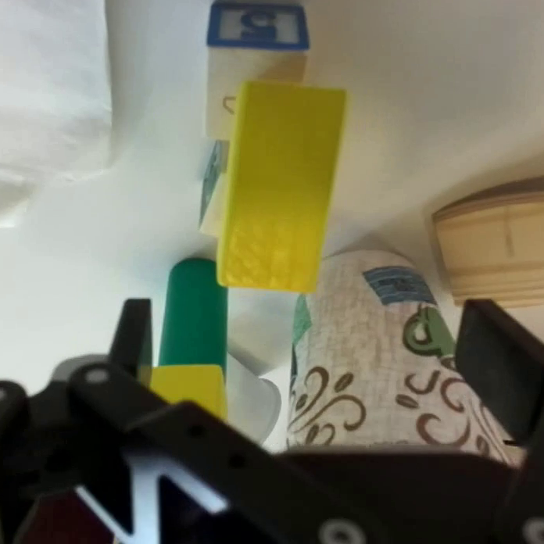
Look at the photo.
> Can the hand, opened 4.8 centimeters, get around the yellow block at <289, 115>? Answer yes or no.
Yes.
